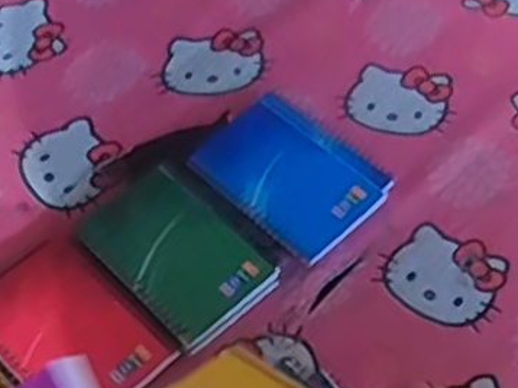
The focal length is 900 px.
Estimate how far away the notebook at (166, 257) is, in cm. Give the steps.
Endpoints: (122, 189), (243, 316)
Real span ~ 12.6 cm
Apparent span = sqrt((243 - 122)**2 + (316 - 189)**2) = 175 px
Depth = focal length * real span / apparent span = 900 * 12.6 / 175 = 64.8 cm
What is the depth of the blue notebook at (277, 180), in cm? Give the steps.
Endpoints: (227, 122), (357, 229)
Real span ~ 12.8 cm
Apparent span = sqrt((357 - 227)**2 + (229 - 122)**2) = 168 px
Depth = focal length * real span / apparent span = 900 * 12.8 / 168 = 68.6 cm
